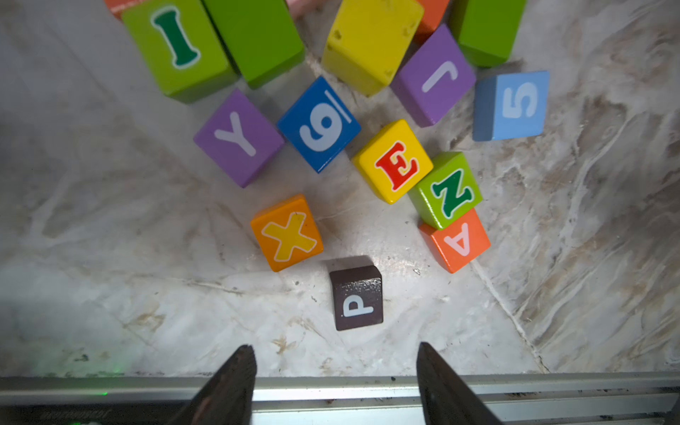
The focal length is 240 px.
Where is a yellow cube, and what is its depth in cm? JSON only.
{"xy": [393, 163], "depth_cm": 11.6}
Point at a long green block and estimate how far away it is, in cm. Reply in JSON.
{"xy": [253, 24], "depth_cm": 9.7}
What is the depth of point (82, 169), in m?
0.114
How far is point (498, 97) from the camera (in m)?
0.120
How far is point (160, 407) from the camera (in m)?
0.148
